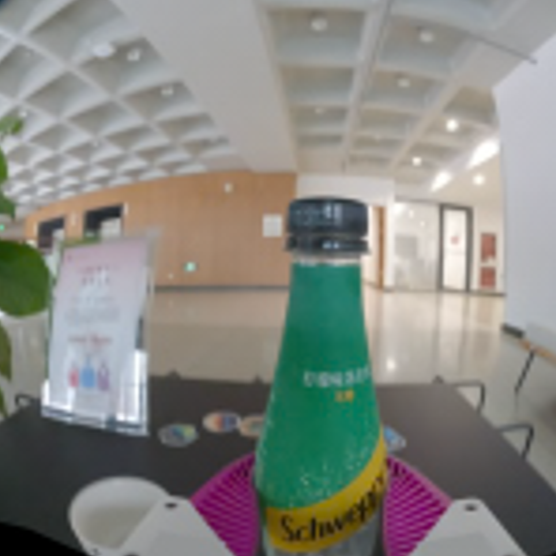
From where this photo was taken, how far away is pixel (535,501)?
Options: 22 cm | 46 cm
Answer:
22 cm
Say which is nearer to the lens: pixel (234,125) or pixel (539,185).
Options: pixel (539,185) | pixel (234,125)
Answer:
pixel (539,185)
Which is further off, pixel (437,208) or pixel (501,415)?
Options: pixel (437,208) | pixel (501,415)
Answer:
pixel (437,208)
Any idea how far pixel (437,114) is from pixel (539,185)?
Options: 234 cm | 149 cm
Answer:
234 cm
